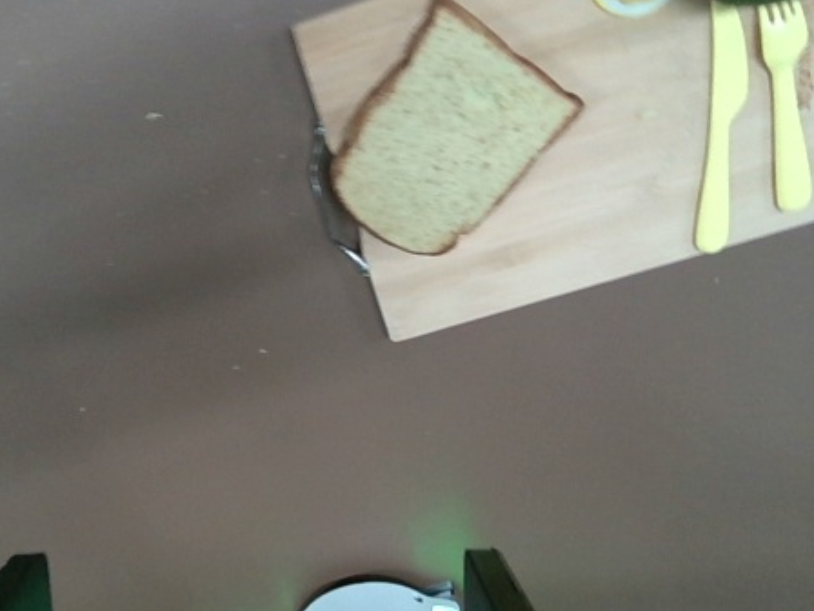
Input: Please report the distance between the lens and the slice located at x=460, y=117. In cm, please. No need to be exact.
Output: Looks like 44 cm.
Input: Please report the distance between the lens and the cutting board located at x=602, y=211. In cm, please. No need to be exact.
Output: Looks like 49 cm.
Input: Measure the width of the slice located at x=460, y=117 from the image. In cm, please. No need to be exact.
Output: It measures about 14 cm.
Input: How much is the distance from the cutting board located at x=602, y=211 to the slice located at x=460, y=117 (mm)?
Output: Roughly 132 mm.
